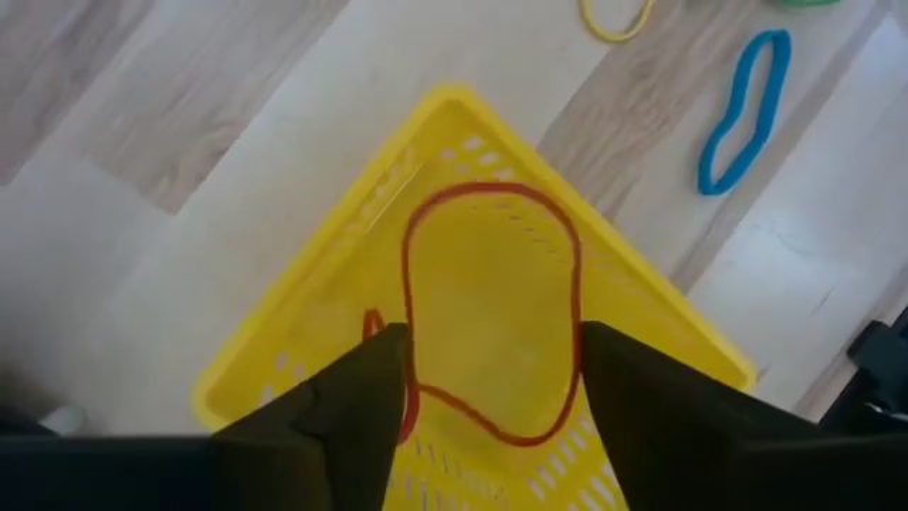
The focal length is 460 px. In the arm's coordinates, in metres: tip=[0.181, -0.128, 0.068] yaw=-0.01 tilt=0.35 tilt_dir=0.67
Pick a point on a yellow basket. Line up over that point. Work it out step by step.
Yellow basket: at (493, 304)
Where the gripper would land: (429, 283)
Offset right in the image ≈ 0.027 m
Offset up in the image ≈ -0.010 m
Image right, in the arm's axes = (cos(yaw), sin(yaw)) = (cos(-0.01), sin(-0.01)) = (1.000, -0.010)
Image up, in the arm's axes = (-sin(yaw), cos(yaw)) = (0.010, 1.000)
Move = offset right × image right + offset up × image up = 0.027 × (1.000, -0.010) + (-0.010) × (0.010, 1.000) = (0.027, -0.010) m
Target = tip + move = (0.181, -0.128) + (0.027, -0.010) = (0.208, -0.138) m
Length of the move = √(0.027² + (-0.010)²) = 0.029 m
Lined up already (within 0.02 m)? 0.029 ≥ 0.02, so no
